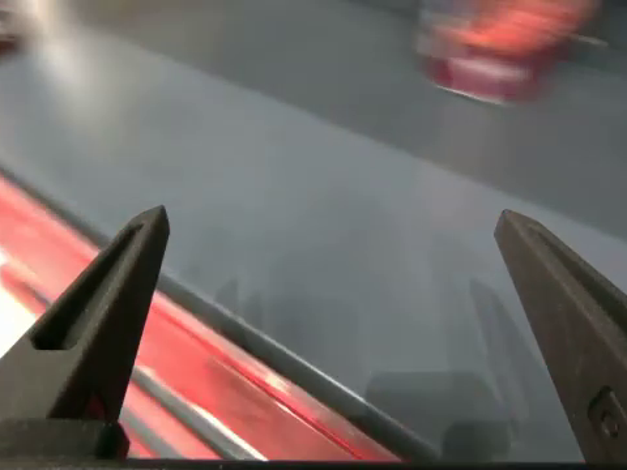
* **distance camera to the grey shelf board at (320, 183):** 22 cm
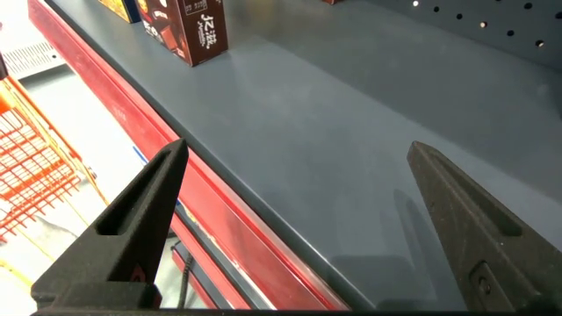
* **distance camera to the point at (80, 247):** 7 cm
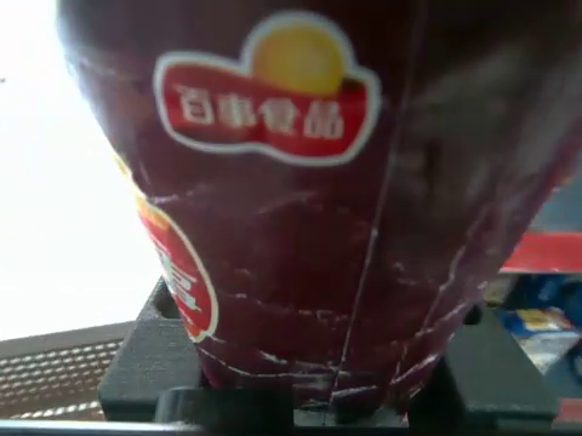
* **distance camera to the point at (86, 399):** 37 cm
